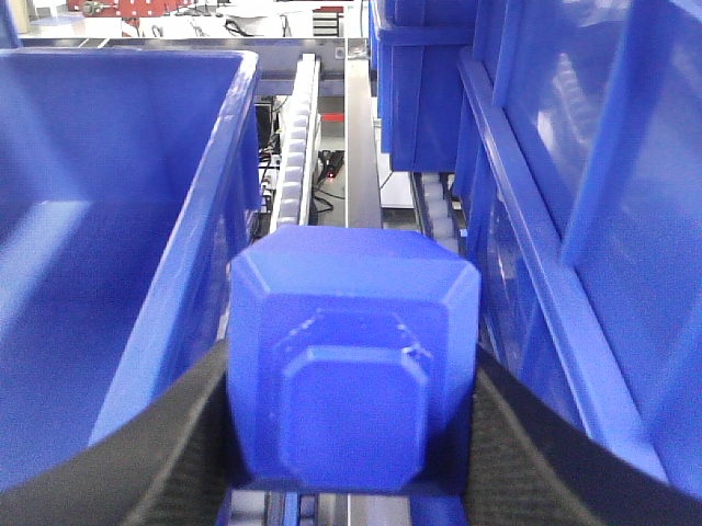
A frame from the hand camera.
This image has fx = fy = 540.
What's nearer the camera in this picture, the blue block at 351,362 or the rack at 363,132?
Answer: blue block
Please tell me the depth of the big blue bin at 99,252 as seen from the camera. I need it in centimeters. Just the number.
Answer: 54.9
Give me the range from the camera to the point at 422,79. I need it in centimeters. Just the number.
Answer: 58.8
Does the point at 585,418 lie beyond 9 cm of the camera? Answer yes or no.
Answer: yes
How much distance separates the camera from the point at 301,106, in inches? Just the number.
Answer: 32.9
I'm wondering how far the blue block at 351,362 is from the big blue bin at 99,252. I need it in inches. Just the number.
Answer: 20.7
